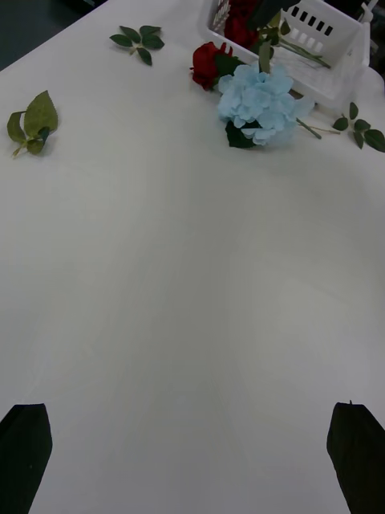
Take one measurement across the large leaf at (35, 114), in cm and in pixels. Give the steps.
True size: about 4.7 cm
Opposite edges: (24, 119), (55, 108)
Size in pixels = sqrt((55 - 24)^2 + (119 - 108)^2) = 33 px
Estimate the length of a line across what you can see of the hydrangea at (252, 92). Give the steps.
True size: about 15.4 cm
Opposite edges: (228, 75), (296, 125)
Size in pixels = sqrt((296 - 228)^2 + (125 - 75)^2) = 84 px
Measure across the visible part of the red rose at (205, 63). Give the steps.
True size: about 4.9 cm
Opposite edges: (192, 59), (216, 66)
Size in pixels = sqrt((216 - 192)^2 + (66 - 59)^2) = 25 px
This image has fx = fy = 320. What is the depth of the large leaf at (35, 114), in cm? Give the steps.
Depth = focal length * true size / size in pixels = 320 * 4.7 / 33 = 45.6 cm
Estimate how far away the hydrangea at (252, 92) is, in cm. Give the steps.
Depth = focal length * true size / size in pixels = 320 * 15.4 / 84 = 58.7 cm
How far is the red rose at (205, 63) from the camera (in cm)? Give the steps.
Depth = focal length * true size / size in pixels = 320 * 4.9 / 25 = 62.7 cm
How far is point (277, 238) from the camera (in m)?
0.491
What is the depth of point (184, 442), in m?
0.315
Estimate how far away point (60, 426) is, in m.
0.290
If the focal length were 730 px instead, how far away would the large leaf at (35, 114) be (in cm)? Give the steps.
Depth = focal length * true size / size in pixels = 730 * 4.7 / 33 = 104.0 cm
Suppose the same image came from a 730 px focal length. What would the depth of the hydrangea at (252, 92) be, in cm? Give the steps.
Depth = focal length * true size / size in pixels = 730 * 15.4 / 84 = 133.8 cm
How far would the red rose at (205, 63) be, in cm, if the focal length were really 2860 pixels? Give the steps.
Depth = focal length * true size / size in pixels = 2860 * 4.9 / 25 = 560.6 cm
